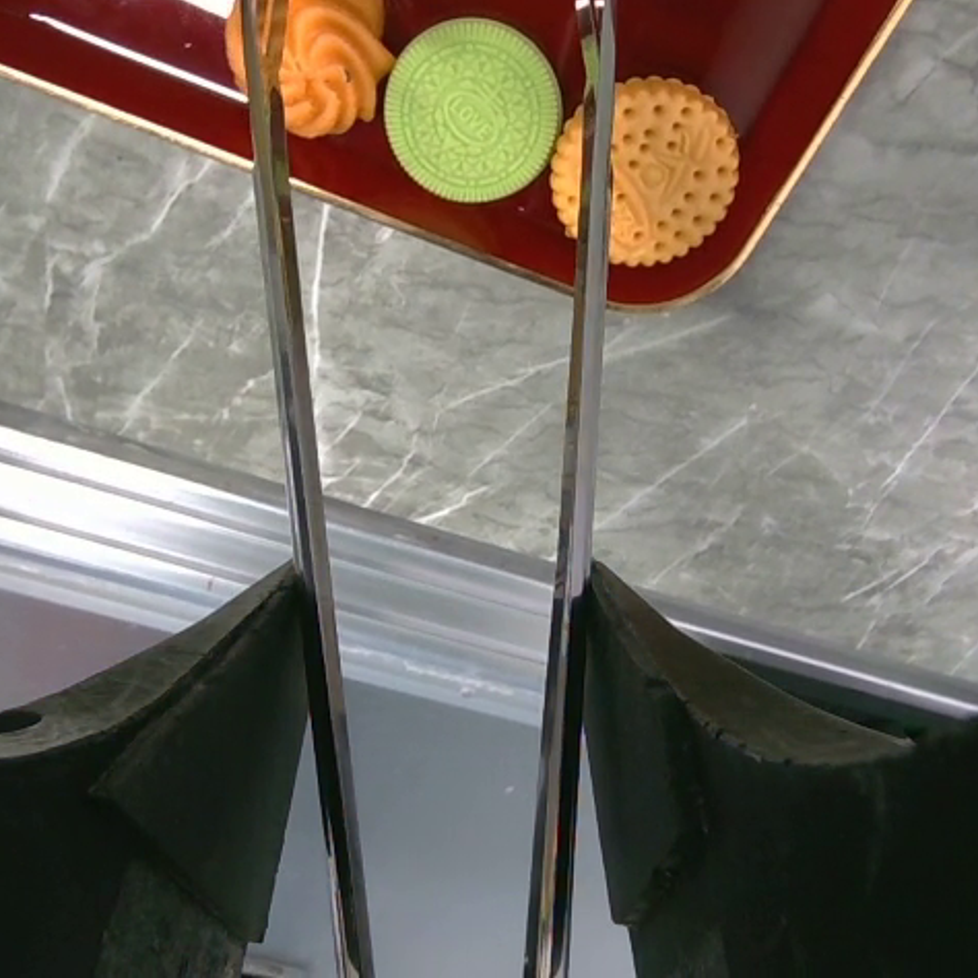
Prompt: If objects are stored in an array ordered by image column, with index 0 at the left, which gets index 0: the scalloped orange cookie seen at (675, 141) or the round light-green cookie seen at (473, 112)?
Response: the round light-green cookie

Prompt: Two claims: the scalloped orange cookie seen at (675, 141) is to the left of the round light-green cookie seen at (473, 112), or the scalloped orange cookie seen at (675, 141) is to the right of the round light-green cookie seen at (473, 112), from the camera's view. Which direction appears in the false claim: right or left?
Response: left

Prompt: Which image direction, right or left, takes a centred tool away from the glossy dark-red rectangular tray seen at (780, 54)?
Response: left

